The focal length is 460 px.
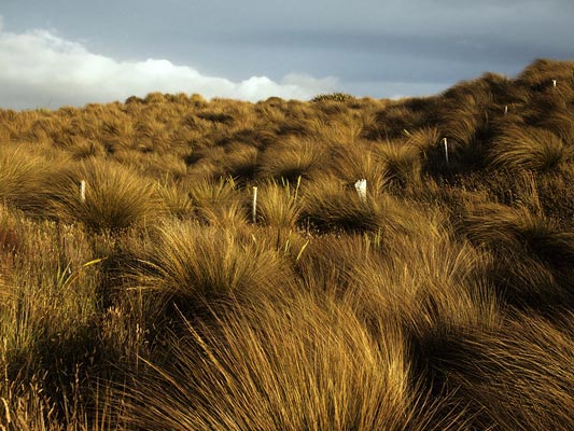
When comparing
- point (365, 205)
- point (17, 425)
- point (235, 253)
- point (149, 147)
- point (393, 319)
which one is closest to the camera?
point (17, 425)

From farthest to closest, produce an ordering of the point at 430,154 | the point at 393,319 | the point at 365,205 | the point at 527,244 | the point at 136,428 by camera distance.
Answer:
the point at 430,154
the point at 365,205
the point at 527,244
the point at 393,319
the point at 136,428

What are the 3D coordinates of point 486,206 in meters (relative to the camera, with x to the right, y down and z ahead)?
(2.52, -0.12, 5.90)

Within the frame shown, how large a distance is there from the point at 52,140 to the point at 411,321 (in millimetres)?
13841

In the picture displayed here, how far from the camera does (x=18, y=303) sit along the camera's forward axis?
2599 mm

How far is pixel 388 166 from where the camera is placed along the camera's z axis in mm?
9004

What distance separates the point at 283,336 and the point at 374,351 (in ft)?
1.49

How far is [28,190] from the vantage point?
634 cm

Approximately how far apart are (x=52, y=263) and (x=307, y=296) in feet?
6.33

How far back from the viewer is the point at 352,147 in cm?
938

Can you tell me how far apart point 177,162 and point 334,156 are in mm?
4333

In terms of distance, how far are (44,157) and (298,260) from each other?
6.66m

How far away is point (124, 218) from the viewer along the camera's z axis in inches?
217

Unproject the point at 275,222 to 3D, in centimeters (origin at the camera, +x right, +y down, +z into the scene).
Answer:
(-16, 9, 600)

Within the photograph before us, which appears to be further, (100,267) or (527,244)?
(527,244)

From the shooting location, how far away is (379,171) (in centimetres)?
833

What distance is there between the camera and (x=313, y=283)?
2875 mm

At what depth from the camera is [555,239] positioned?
193 inches

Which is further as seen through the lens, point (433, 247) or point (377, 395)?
point (433, 247)

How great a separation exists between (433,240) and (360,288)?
1735 millimetres

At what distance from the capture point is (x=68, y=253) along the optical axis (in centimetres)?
344

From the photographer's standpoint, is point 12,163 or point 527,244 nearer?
point 527,244

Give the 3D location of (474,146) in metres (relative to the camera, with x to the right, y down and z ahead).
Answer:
(3.78, -1.41, 9.41)
